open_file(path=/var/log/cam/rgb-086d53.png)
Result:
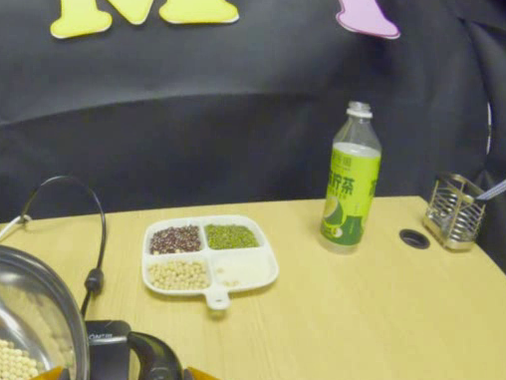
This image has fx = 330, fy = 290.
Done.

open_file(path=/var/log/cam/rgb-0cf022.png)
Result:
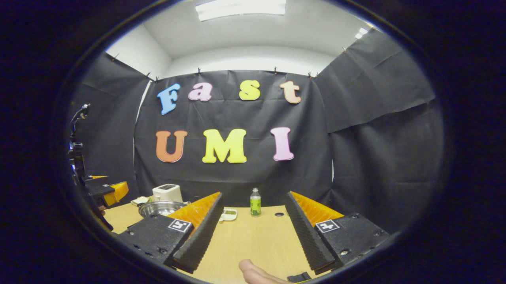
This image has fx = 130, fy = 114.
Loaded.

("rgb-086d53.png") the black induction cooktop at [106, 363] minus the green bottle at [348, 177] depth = -22.5 cm.
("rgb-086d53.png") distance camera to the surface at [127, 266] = 36.6 cm.
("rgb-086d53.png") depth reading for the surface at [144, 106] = 56.1 cm.
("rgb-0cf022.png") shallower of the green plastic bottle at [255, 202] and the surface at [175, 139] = The green plastic bottle at [255, 202].
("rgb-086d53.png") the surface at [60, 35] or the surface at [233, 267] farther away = The surface at [60, 35].
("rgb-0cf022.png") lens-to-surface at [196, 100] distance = 100.6 cm.
